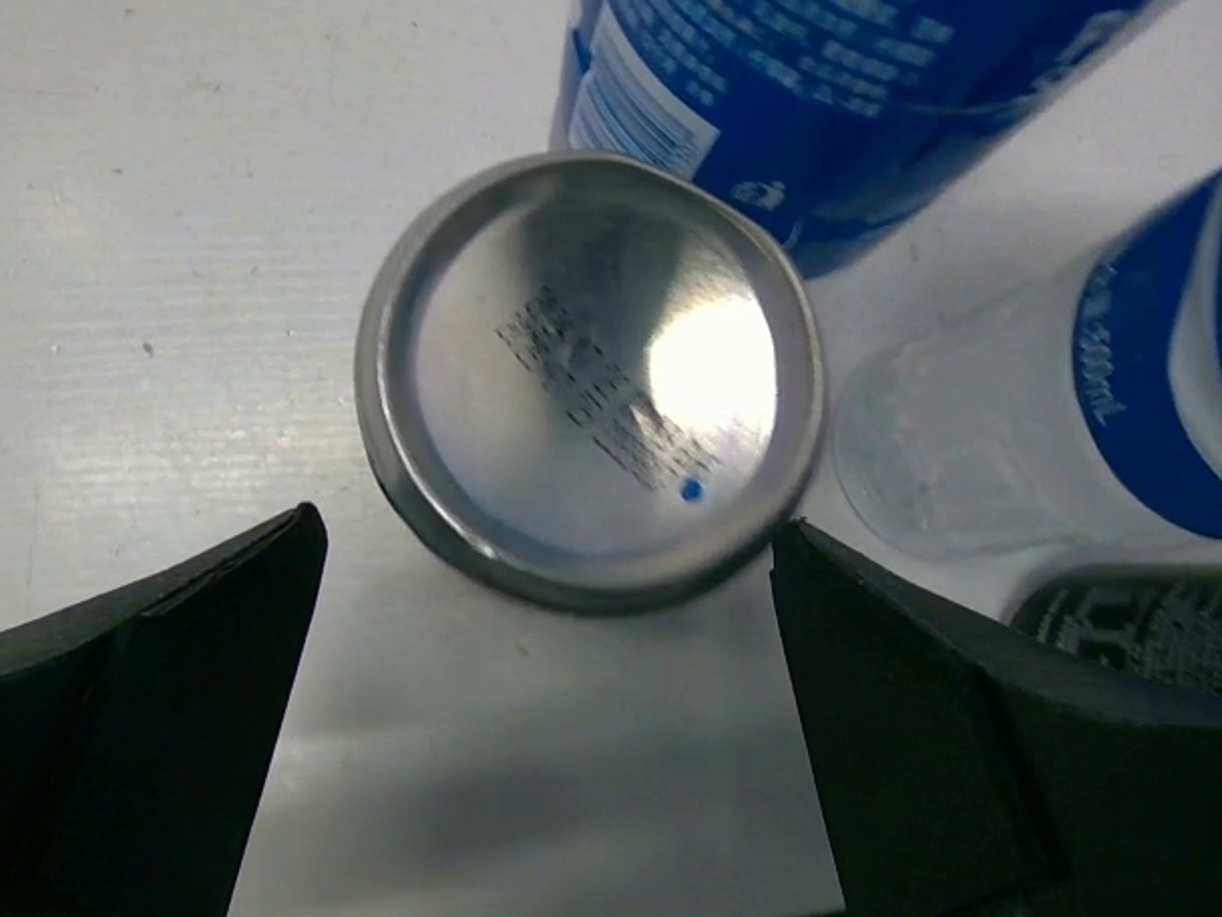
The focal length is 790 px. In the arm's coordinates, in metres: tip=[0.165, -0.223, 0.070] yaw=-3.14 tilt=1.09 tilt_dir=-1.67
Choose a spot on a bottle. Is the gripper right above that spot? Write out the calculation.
Bottle: pixel (1054, 419)
Where the gripper would land: (544, 533)
Error right in the image ≈ 0.088 m
Error up in the image ≈ 0.020 m
Image right, in the arm's axes = (cos(yaw), sin(yaw)) = (cos(-3.14), sin(-3.14)) = (-1.000, -0.002)
Image up, in the arm's axes = (-sin(yaw), cos(yaw)) = (0.002, -1.000)
Move = error right · image right + error up · image up = 0.088 · (-1.000, -0.002) + 0.020 · (0.002, -1.000) = (-0.088, -0.020) m
Target = tip + move = (0.165, -0.223) + (-0.088, -0.020) = (0.077, -0.243) m
Length of the move = √((-0.088)² + (-0.020)²) = 0.090 m
Lined up (within 0.02 m)? 0.090 ≥ 0.02, so no
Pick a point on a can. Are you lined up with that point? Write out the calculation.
Can: pixel (589, 375)
Where the gripper would land: (544, 533)
Error right in the image ≈ -0.007 m, ignoring height (the point only appears right of the landing spot because of the viewpoint)
Error up in the image ≈ 0.008 m
Image right, in the arm's axes = (cos(yaw), sin(yaw)) = (cos(-3.14), sin(-3.14)) = (-1.000, -0.002)
Image up, in the arm's axes = (-sin(yaw), cos(yaw)) = (0.002, -1.000)
Move = error right · image right + error up · image up = -0.007 · (-1.000, -0.002) + 0.008 · (0.002, -1.000) = (0.007, -0.008) m
Target = tip + move = (0.165, -0.223) + (0.007, -0.008) = (0.172, -0.231) m
Length of the move = √(0.007² + (-0.008)²) = 0.011 m
Lined up (within 0.02 m)? 0.011 < 0.02, so yes
